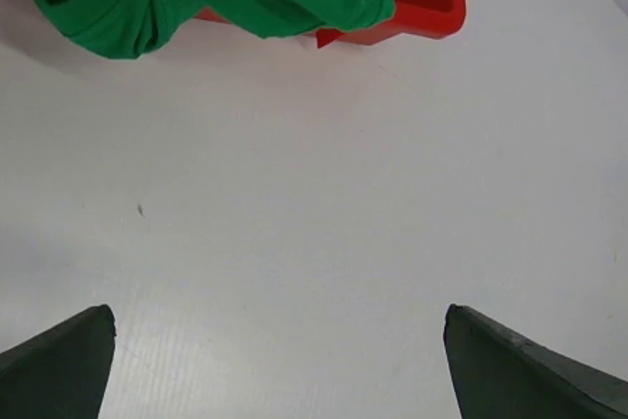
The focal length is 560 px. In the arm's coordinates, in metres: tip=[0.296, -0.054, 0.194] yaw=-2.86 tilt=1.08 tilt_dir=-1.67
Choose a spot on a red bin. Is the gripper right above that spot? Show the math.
Red bin: pixel (430, 2)
Where the gripper would land: (85, 309)
Error right in the picture ~ 0.196 m
Error up in the picture ~ 0.198 m
Picture right, in the arm's axes = (cos(yaw), sin(yaw)) = (cos(-2.86), sin(-2.86)) = (-0.961, -0.278)
Picture up, in the arm's axes = (-sin(yaw), cos(yaw)) = (0.278, -0.961)
Move = error right * picture right + error up * picture up = 0.196 * (-0.961, -0.278) + 0.198 * (0.278, -0.961) = (-0.133, -0.245) m
Target = tip + move = (0.296, -0.054) + (-0.133, -0.245) = (0.163, -0.299) m
Length of the move = sqrt((-0.133)**2 + (-0.245)**2) = 0.279 m
Lined up (within 0.02 m)? 0.279 >= 0.02, so no
